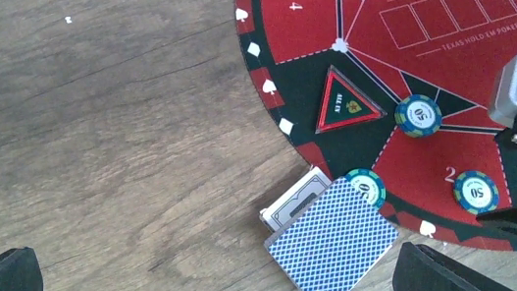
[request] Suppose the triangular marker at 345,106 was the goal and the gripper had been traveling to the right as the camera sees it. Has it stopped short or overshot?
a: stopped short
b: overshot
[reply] a
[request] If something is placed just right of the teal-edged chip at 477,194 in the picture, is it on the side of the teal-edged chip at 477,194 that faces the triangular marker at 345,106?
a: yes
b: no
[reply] b
